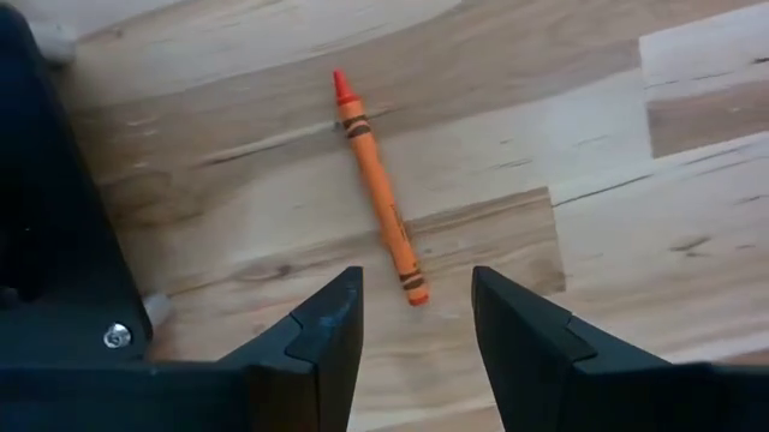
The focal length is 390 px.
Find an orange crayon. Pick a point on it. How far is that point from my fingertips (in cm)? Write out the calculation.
Where the fingertips would meet: pixel (423, 287), depth ≈ 11.0 cm
Orange crayon: pixel (380, 207), depth ≈ 14.5 cm
Ahead = object depth − fingertip depth = 14.5 − 11.0 = 3.5 cm
Right of the fingertips ≈ -1.3 cm
Down from the fingertips ≈ -2.4 cm
Distance = √(ahead² + right² + down²) = √(3.5² + (-1.3)² + (-2.4)²) = 4.4 cm
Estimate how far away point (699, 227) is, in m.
0.148
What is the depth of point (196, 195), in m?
0.152
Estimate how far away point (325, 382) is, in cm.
6.0
